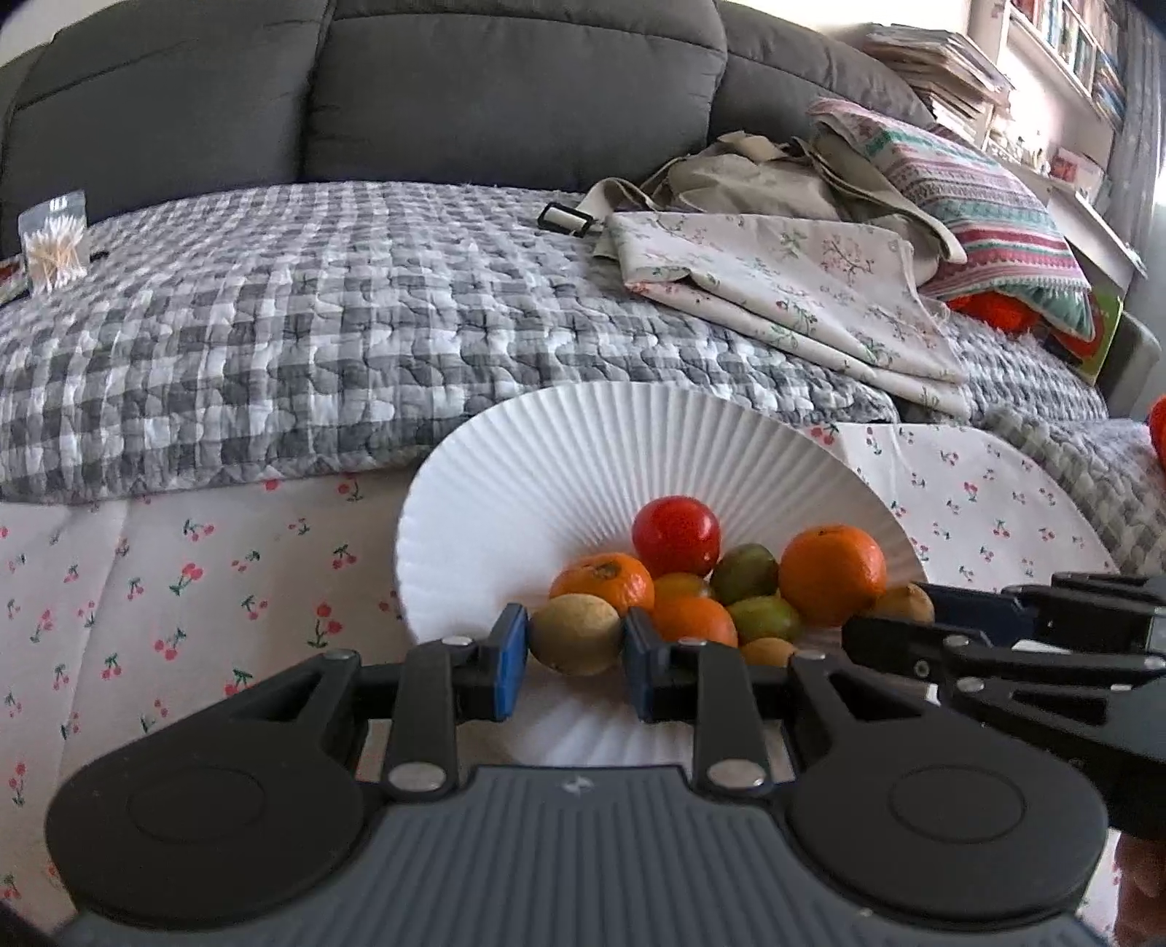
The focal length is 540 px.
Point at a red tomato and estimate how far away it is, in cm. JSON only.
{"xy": [674, 530], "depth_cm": 20.7}
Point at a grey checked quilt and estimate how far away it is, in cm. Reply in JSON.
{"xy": [297, 330], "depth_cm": 24.5}
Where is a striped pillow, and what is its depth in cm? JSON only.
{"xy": [929, 175], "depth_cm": 45.0}
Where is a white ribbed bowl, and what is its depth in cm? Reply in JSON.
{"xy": [544, 481], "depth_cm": 23.4}
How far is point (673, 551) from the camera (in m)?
0.205
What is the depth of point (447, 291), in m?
0.289
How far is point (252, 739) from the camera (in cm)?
6.0
